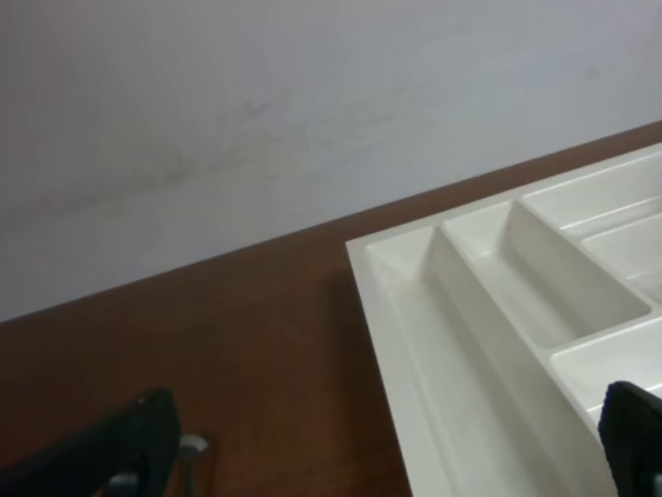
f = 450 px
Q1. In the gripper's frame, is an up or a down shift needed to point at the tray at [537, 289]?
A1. Move the gripper down.

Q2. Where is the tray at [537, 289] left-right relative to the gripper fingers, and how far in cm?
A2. Roughly 12.6 cm right for the tray.

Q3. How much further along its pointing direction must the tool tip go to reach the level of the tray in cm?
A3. 26.8 cm more.

